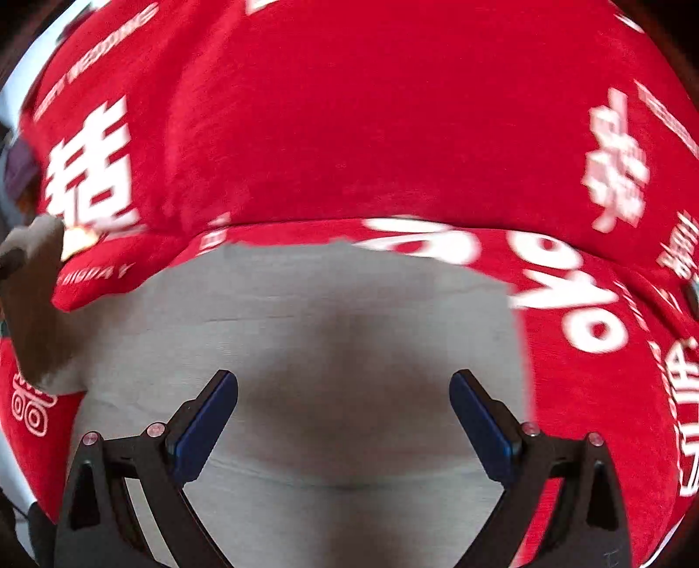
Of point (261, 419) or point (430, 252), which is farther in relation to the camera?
point (430, 252)

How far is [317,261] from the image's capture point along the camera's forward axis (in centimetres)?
25.1

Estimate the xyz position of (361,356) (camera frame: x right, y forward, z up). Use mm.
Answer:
(13, 187, -41)

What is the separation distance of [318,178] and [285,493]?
0.295m

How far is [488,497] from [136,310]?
357 mm

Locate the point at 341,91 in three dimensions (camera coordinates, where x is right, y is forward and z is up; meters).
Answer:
(-0.002, 0.205, 0.201)

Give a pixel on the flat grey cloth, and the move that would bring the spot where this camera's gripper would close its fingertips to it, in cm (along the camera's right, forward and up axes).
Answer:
[306,332], offset (-2.9, 7.3, 1.0)

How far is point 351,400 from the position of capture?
0.547 feet

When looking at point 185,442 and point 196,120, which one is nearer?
point 185,442

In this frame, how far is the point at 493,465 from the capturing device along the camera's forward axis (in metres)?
0.066

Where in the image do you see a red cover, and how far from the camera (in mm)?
[349,130], 233 mm

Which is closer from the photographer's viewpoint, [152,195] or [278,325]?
[278,325]

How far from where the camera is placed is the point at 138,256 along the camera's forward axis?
332mm

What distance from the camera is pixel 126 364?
191mm

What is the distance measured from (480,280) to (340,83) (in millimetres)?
231

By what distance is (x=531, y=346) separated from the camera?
0.603 ft

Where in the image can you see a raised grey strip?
(37,297)

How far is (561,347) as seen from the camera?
17.9cm

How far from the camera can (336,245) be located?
265mm

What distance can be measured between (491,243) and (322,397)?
0.794 feet
